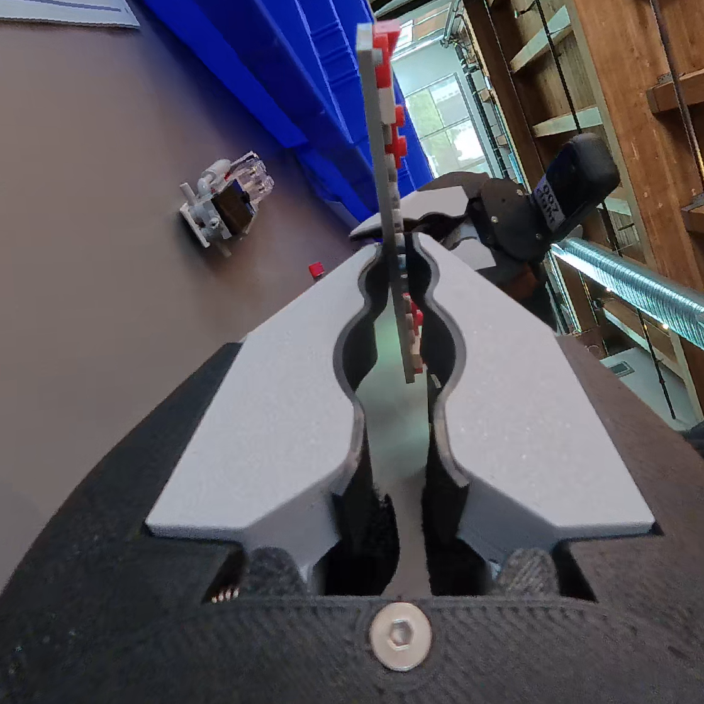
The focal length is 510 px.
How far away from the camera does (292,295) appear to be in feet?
0.953

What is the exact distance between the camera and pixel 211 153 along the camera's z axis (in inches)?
10.01

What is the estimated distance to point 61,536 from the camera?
0.070m

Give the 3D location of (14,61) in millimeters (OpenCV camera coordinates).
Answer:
(-93, -83, 143)

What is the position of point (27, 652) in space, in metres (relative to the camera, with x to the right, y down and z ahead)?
(-0.033, 0.030, 0.061)

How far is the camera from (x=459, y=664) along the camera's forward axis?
0.169ft

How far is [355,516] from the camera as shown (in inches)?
3.07

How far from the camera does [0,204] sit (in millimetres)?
124

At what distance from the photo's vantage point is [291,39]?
400mm

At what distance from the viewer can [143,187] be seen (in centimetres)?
18.3

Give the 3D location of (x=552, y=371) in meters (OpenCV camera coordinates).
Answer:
(0.035, 0.003, 0.086)

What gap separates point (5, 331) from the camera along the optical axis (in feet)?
0.375

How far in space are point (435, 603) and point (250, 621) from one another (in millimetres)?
19
